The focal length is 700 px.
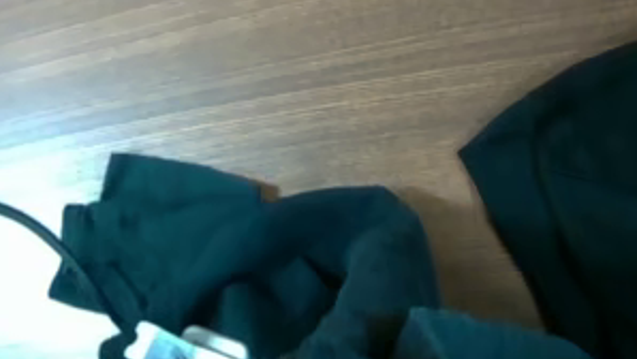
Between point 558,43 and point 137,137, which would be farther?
point 137,137

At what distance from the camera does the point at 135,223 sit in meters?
0.504

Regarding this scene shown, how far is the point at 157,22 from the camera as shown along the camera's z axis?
0.532 metres

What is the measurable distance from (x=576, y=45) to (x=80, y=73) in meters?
0.369

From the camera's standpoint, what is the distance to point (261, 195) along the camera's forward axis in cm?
48.6

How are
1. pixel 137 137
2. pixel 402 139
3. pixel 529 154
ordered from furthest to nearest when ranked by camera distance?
pixel 137 137 → pixel 402 139 → pixel 529 154

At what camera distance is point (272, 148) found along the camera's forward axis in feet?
1.611

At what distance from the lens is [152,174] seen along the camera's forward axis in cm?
50.9

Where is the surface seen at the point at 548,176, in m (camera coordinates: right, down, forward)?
(0.140, -0.002, 0.424)

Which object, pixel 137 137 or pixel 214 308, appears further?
pixel 137 137

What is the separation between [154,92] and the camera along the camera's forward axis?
52.3cm

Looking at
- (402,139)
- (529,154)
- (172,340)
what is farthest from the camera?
(402,139)

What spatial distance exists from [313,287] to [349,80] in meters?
0.145

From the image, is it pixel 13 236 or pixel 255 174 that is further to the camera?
pixel 13 236

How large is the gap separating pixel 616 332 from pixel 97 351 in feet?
1.133

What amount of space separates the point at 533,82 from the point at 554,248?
4.30 inches

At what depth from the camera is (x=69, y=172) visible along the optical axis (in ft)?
1.744

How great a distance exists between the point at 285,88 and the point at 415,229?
13.7 cm

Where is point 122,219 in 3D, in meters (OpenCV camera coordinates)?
(-0.143, 0.028, 0.507)

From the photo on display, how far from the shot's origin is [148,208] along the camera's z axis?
0.505 meters

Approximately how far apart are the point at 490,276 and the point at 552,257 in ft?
0.131

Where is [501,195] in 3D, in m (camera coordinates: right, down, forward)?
(0.115, 0.010, 0.438)

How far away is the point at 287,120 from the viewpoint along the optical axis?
1.613ft
